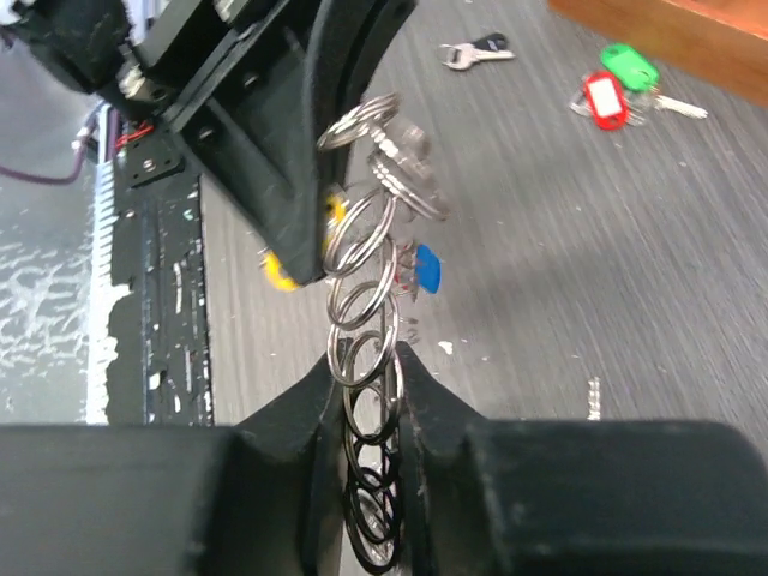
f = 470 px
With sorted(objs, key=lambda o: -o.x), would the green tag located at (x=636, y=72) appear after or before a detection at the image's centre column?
before

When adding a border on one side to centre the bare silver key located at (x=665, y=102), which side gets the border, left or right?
right

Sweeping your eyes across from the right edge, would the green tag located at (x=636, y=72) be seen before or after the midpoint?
before

